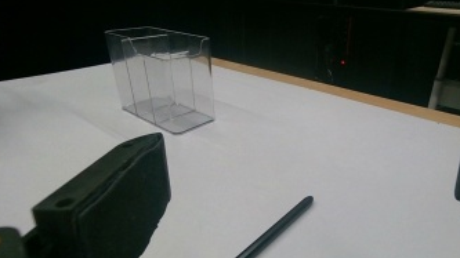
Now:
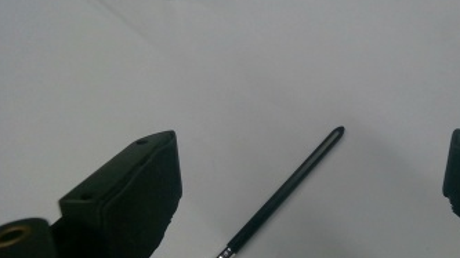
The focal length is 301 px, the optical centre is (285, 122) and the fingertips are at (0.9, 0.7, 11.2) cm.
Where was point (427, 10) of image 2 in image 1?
[370, 137]
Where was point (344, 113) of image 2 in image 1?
[311, 191]
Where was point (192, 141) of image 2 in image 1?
[182, 211]
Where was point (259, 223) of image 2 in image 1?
out of view
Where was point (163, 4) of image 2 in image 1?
[172, 138]
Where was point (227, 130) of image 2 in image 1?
[213, 204]
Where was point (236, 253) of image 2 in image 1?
out of view
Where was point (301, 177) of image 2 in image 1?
[278, 229]
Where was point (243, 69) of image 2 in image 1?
[231, 169]
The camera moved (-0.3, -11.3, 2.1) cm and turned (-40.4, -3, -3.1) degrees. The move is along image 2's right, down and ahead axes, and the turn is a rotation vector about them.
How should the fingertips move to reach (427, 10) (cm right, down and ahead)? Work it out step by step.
In image 1: (370, 137)
Lens distortion: small
With the camera's turn undone = (370, 137) rotated by (40.4, 3, 3.1) degrees = (418, -104)
Shift in y = -104 − 10 = -114 px
Pixels from centre = -104 − 122 = -226 px
Depth = (focal length × move down − pixels from centre × move ahead) ÷ shift = (301 × (-11.3) − (-226) × 2.1) ÷ (-114) = (-3401.3 − (-474.6)) ÷ (-114) = -2926.7 ÷ (-114) = 25.7 cm
Right of the camera ≈ 12.2 cm
Down from the camera ≈ -9.7 cm
Offset = (right, down, depth) − fingertips = (12.2, -9.7, 25.7) − (0.9, 0.7, 11.2) = (11.3, -10.4, 14.5) cm
Would closing now pinch that exact spot? no
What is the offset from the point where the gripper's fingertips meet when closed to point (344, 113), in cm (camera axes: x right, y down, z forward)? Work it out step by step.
In image 1: (311, 191)
Lens distortion: small
With the camera's turn undone = (311, 191) rotated by (40.4, 3, 3.1) degrees = (333, -33)
Shift in y = -33 − 113 = -146 px
Pixels from centre = -33 − 122 = -155 px
Depth = (focal length × move down − pixels from centre × move ahead) ÷ shift = (301 × (-11.3) − (-155) × 2.1) ÷ (-146) = (-3401.3 − (-325.5)) ÷ (-146) = -3075.8 ÷ (-146) = 21.1 cm
Right of the camera = (x − centre x) × depth ÷ focal length = (344 − 285) × 21.1 ÷ 301 = 4.1 cm
Down from the camera = (y − centre y) × depth ÷ focal length = (113 − 122) × 21.1 ÷ 301 = -0.6 cm
Offset = (right, down, depth) − fingertips = (4.1, -0.6, 21.1) − (0.9, 0.7, 11.2) = (3.2, -1.3, 9.9) cm
Would closing now pinch that exact spot? no
